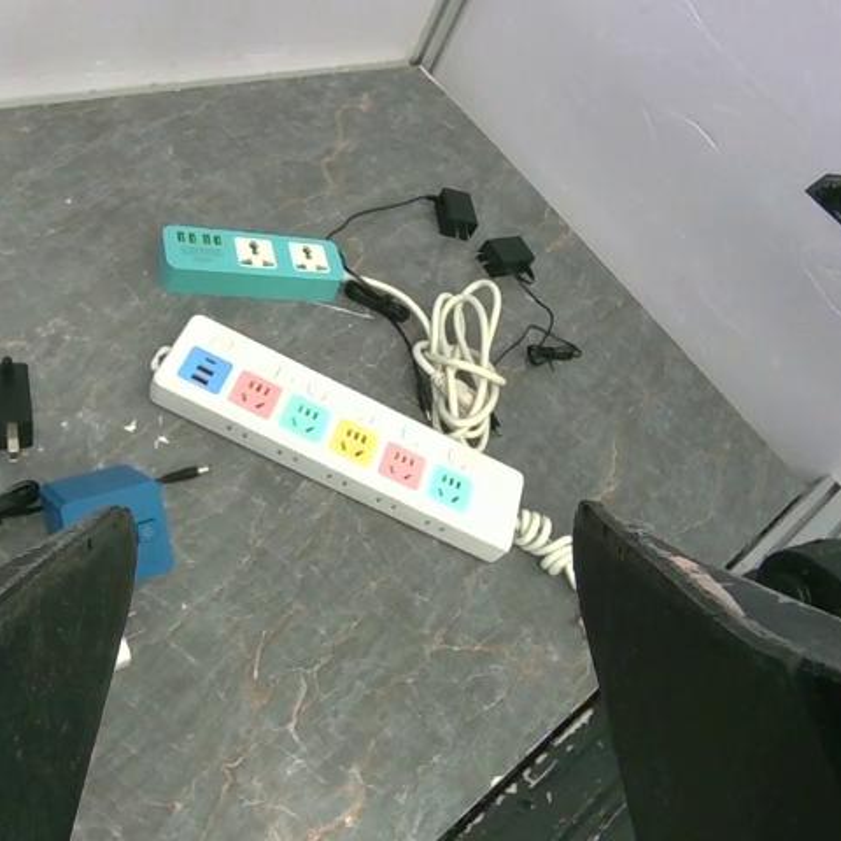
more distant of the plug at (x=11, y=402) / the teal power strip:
teal power strip
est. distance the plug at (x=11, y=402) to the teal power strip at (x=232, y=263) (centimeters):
22.1
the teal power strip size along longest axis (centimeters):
15.9
